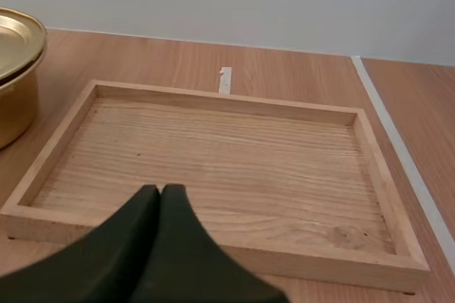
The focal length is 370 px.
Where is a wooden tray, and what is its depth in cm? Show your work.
Pixel: (289, 182)
Edges: (37, 157), (401, 202)
Apparent size = √((401 - 37)² + (202 - 157)²) = 367 px
Actual size ≈ 25.8 cm
Depth = focal length · actual size / apparent size = 370 · 25.8 / 367 = 26.0 cm
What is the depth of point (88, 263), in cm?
6.5
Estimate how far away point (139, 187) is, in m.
0.269
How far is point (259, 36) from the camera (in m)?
0.469
